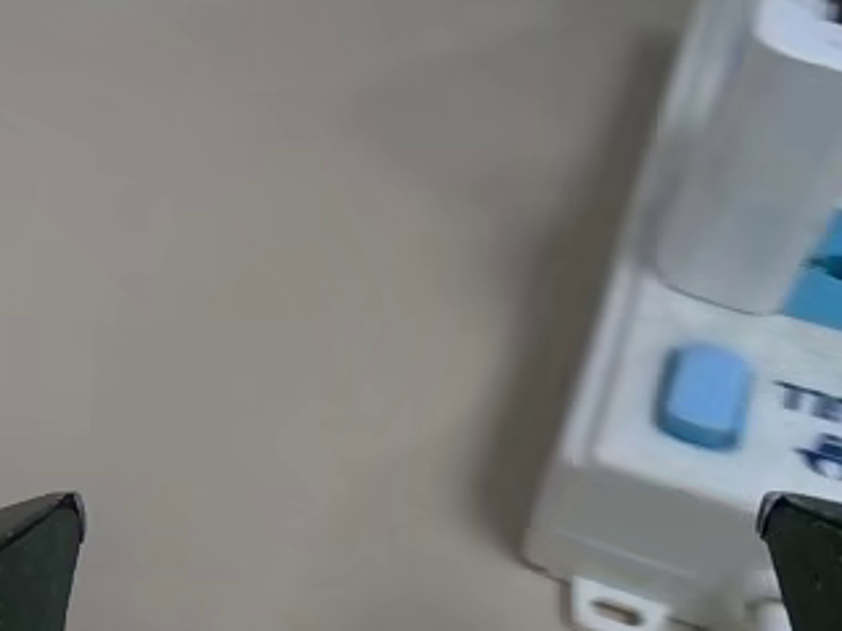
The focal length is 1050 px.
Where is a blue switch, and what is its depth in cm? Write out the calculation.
Location: (703, 384)
Edges: (660, 386), (748, 404)
Apparent size = sqrt((748 - 660)^2 + (404 - 386)^2) = 90 px
Physical size ≈ 1.4 cm
Depth = focal length * physical size / apparent size = 1050 * 1.4 / 90 = 16.3 cm
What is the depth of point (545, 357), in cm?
21.2
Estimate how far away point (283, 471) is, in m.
0.193
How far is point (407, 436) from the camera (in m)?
0.199
